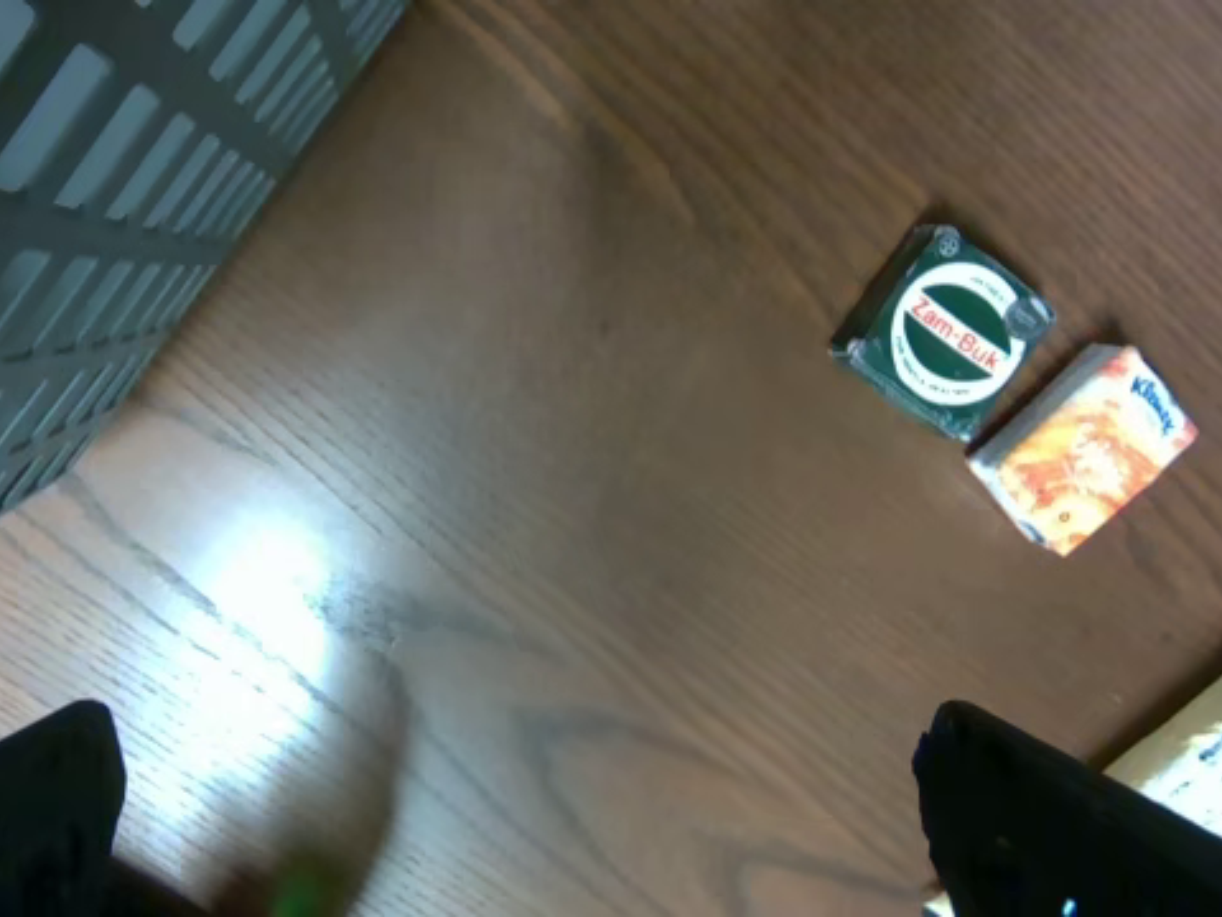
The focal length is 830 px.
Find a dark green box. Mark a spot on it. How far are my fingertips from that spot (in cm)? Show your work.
Where the fingertips would meet: at (504, 753), depth ~ 9.5 cm
Dark green box: at (945, 327), depth ~ 32.6 cm
Forward = object depth - fingertip depth = 32.6 - 9.5 = 23.1 cm
Right of the fingertips ~ 17.3 cm
Down from the fingertips ~ -8.7 cm
Total distance = sqrt(forward**2 + right**2 + down**2) = sqrt(23.1**2 + 17.3**2 + (-8.7)**2) = 30.1 cm
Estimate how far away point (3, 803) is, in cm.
7.8
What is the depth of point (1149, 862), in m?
0.062
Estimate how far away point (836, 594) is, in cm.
36.6
